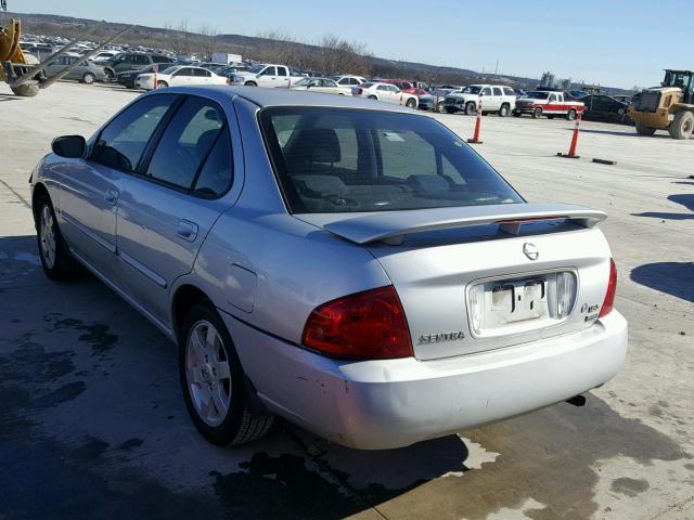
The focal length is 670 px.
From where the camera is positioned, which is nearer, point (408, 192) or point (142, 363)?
point (408, 192)

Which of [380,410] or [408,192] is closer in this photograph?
[380,410]

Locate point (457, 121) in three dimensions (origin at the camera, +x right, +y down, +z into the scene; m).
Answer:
(4.87, -6.12, 29.77)

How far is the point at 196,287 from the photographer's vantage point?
10.0ft

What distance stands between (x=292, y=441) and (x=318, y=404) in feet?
2.87

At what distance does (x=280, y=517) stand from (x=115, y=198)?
2.15 metres

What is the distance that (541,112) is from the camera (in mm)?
40969

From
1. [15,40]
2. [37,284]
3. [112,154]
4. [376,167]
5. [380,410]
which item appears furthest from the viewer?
[15,40]

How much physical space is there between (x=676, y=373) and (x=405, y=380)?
2813mm

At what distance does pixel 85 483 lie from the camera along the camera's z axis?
9.14ft

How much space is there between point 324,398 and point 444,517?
811 millimetres

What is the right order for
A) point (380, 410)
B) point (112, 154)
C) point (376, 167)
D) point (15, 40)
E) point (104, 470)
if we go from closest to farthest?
point (380, 410), point (104, 470), point (376, 167), point (112, 154), point (15, 40)

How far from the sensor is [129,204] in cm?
375

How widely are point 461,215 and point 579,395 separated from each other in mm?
1045

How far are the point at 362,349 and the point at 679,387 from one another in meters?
2.72

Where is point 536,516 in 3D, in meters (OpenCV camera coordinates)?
(0.79, 1.07, 2.81)

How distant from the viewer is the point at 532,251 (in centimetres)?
265

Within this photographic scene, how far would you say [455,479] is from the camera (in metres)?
3.03

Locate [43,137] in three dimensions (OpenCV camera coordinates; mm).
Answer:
(-6141, -2494, 13633)

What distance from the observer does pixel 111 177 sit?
4.07 m

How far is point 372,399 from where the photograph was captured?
2.33m

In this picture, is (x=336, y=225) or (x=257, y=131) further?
(x=257, y=131)

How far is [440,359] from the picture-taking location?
248 centimetres
